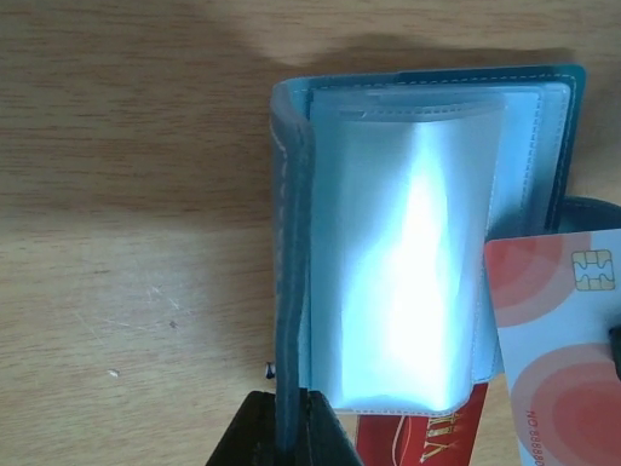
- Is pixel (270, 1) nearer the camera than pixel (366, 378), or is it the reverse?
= pixel (270, 1)
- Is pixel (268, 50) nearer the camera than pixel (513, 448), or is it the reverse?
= pixel (268, 50)
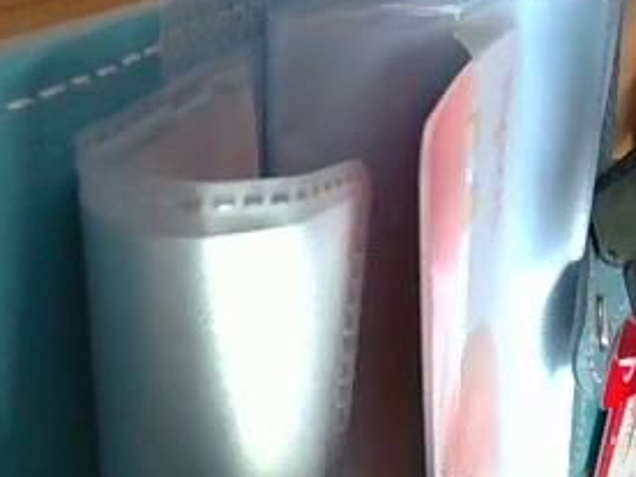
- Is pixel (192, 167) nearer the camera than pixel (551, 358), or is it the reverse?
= pixel (192, 167)
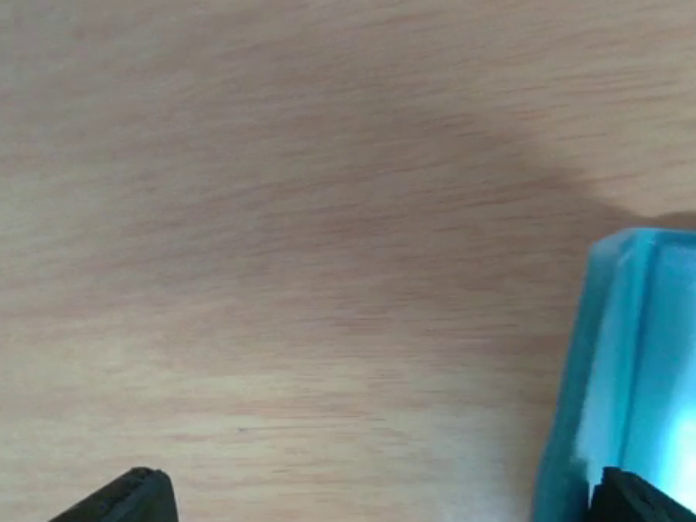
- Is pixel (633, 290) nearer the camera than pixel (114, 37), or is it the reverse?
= pixel (633, 290)
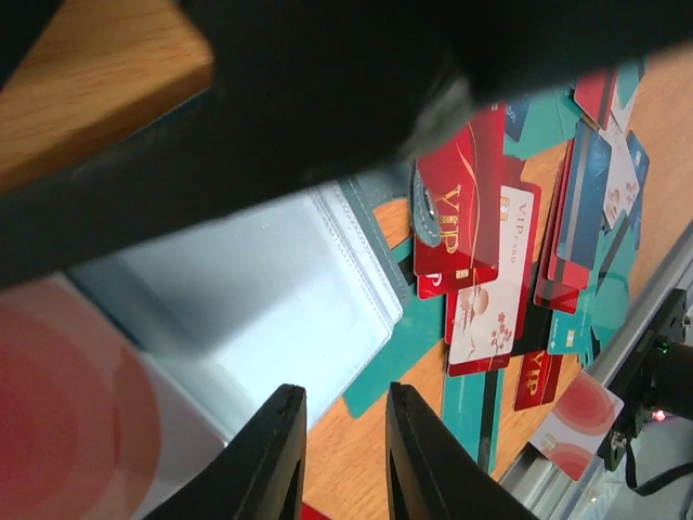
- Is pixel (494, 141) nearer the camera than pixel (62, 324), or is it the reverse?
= pixel (62, 324)
